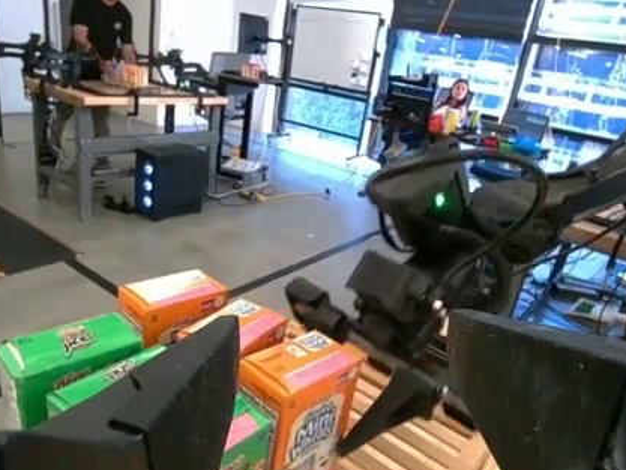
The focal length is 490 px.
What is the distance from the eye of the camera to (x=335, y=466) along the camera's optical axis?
1.179 feet

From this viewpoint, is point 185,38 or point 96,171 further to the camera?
point 185,38

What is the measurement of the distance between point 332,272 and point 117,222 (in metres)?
1.435

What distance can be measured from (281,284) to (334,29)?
3178 millimetres

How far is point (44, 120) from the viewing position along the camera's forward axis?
10.628 ft

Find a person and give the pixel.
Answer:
[101, 20]

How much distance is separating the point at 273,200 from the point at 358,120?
1.413m

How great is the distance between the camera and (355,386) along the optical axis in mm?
327

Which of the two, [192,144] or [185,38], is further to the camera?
[185,38]

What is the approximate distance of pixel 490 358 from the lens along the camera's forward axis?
8.6 centimetres

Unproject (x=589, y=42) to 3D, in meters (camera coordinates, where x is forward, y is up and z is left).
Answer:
(3.713, 1.435, -2.063)

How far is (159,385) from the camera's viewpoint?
0.069 metres

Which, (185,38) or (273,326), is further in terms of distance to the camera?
(185,38)

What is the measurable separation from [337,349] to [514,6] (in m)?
4.387

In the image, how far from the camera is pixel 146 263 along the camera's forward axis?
263.5 cm

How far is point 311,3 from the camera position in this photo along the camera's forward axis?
4910mm

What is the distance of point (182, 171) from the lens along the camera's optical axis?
318.7 cm

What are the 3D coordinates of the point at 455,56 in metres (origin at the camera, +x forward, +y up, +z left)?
(4.253, 1.534, -1.223)
